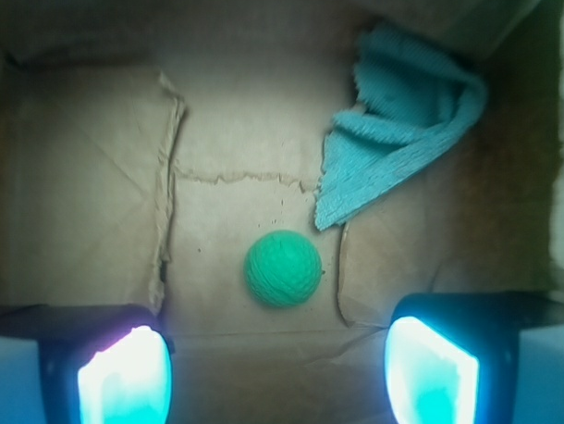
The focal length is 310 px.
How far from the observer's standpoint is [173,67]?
0.593 ft

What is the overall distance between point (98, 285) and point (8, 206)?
71mm

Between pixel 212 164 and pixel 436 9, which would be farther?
pixel 212 164

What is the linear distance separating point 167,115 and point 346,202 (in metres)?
0.117

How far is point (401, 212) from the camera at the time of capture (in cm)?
19.6

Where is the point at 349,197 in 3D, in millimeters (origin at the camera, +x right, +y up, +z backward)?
(38, 8, -173)

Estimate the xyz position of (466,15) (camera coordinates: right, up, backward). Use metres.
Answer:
(0.075, 0.079, -0.118)

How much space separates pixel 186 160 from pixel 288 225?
0.240 ft

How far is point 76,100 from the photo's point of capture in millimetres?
171

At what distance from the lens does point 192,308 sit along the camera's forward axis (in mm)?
174

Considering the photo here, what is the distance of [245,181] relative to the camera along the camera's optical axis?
0.188m

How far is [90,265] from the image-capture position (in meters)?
0.166

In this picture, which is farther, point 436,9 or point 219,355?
point 219,355

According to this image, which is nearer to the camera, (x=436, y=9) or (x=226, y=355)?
(x=436, y=9)

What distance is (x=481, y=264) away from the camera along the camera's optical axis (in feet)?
0.562

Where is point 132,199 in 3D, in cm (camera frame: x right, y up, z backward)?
(-8.7, 0.7, -17.3)

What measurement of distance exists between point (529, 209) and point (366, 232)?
0.084m

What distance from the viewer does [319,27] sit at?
0.571ft

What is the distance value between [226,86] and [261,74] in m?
0.023

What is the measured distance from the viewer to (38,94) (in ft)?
0.548
